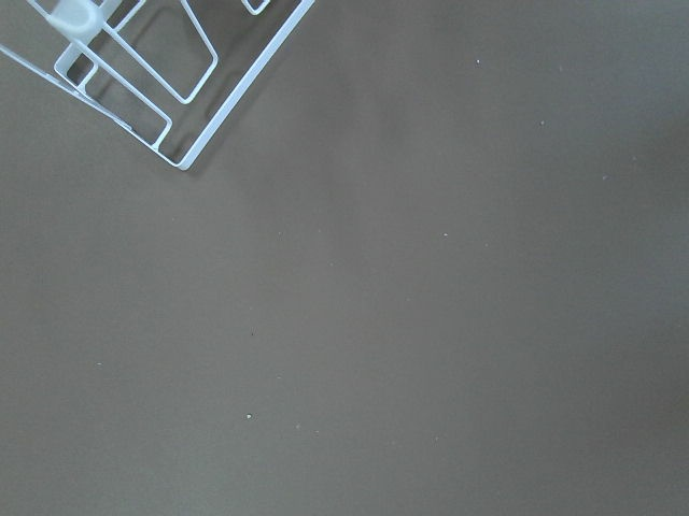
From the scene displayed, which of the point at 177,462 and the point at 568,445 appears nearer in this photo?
the point at 568,445

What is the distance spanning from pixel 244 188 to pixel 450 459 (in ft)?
0.842

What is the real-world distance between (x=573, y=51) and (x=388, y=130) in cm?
14.8

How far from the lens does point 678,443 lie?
0.356 m

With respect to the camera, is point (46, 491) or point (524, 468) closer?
point (524, 468)

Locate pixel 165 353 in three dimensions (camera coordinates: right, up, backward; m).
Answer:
(-0.140, -0.072, -0.390)

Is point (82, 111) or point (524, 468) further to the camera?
point (82, 111)

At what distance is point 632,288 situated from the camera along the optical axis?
0.363m

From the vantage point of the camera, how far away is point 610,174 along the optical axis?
0.366 meters

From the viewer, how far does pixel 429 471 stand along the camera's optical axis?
0.371 m

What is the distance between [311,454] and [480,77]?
1.021ft

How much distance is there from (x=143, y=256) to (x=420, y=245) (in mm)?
216

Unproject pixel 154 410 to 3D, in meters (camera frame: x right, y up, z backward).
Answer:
(-0.148, -0.116, -0.389)

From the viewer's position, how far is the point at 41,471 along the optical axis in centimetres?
39.6

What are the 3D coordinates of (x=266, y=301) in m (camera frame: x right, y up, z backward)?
(-0.060, -0.031, -0.385)

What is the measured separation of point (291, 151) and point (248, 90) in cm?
5.9

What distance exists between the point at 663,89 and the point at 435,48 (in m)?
0.169

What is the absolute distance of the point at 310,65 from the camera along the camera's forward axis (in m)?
0.387

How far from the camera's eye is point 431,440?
0.371 m

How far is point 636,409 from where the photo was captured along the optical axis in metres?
0.360

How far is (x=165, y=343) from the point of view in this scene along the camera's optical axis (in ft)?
1.281
